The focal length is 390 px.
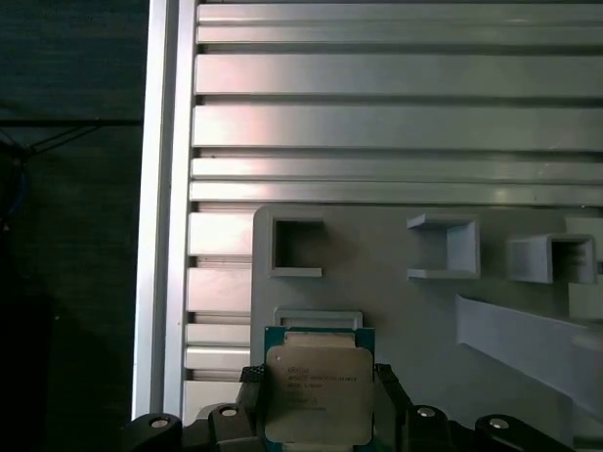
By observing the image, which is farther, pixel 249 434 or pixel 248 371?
pixel 248 371

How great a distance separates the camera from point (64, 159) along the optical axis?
45.24 inches

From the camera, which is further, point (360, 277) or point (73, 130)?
point (73, 130)

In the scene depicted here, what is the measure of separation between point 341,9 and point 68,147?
113.2 centimetres

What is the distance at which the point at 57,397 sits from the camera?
1086 mm

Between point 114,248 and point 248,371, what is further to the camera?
point 114,248

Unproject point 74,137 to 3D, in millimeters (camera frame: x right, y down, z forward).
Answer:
(-632, -247, 1064)

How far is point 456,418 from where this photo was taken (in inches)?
10.25

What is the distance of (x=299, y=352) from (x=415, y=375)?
14.4cm

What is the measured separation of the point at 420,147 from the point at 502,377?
16.8cm

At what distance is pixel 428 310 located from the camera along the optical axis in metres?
0.266

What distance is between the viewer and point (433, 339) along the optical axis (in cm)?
26.4

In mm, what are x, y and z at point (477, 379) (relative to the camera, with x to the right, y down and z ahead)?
(119, 104, 262)

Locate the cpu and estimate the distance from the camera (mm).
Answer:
[316, 392], 152 mm

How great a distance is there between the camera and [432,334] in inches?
10.41

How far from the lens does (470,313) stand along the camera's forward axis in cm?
24.9

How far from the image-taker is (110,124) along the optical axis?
1.062m

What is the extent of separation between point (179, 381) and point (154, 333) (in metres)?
0.038
